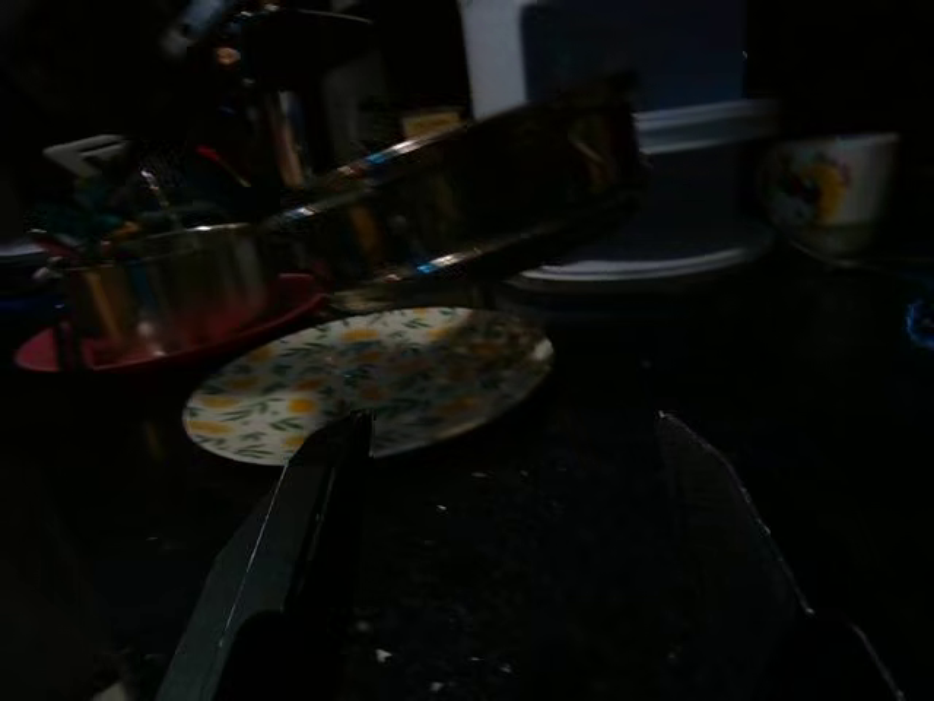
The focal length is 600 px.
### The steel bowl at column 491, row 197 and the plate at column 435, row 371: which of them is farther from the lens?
plate

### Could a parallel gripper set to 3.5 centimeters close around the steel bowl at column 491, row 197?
No.

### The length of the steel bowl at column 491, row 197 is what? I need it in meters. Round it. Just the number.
0.13

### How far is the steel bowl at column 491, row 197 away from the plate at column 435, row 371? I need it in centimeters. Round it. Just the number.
13

